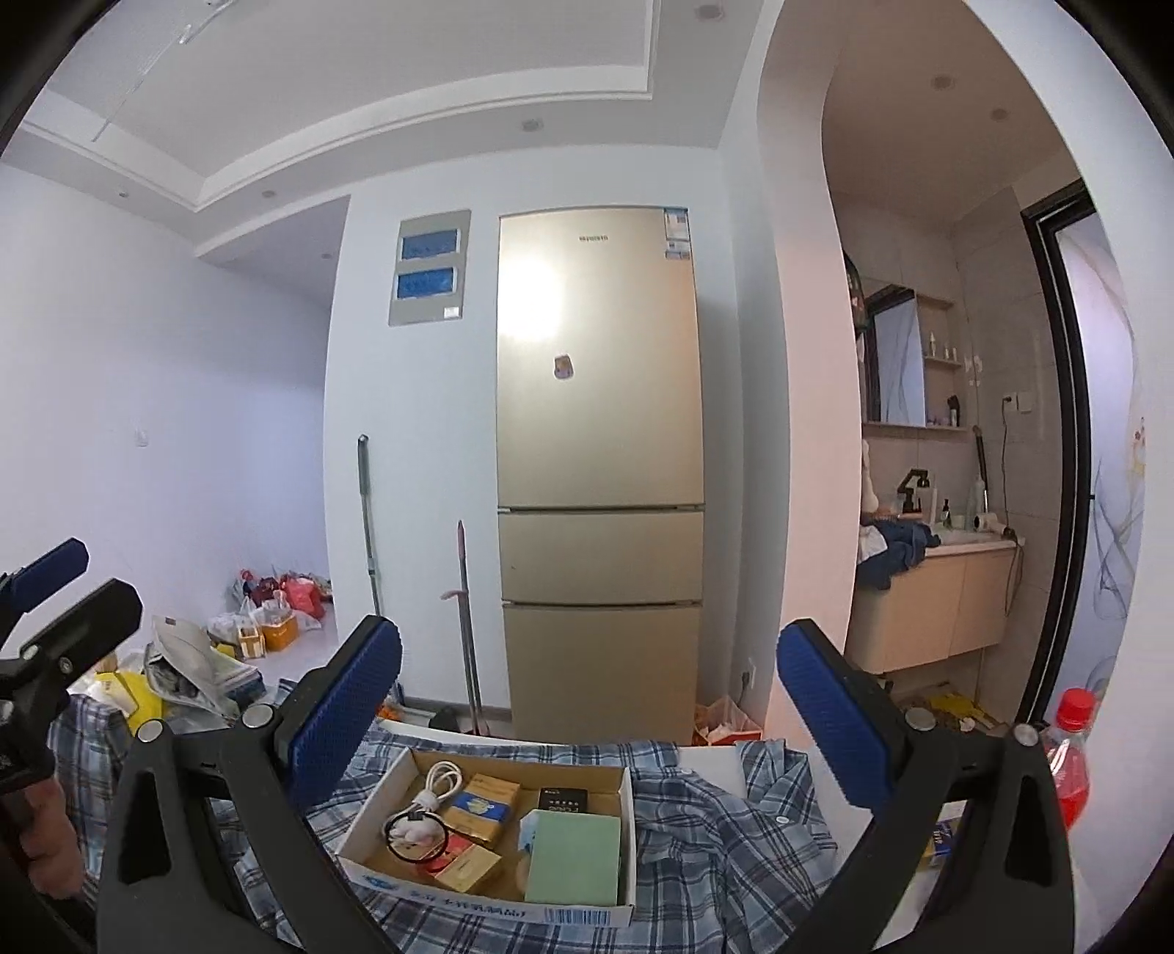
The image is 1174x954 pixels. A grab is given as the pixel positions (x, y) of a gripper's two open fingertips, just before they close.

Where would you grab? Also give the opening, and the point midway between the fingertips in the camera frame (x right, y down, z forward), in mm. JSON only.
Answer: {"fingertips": [[411, 853], [446, 821]], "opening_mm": 58, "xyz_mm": [-135, 301, 288]}

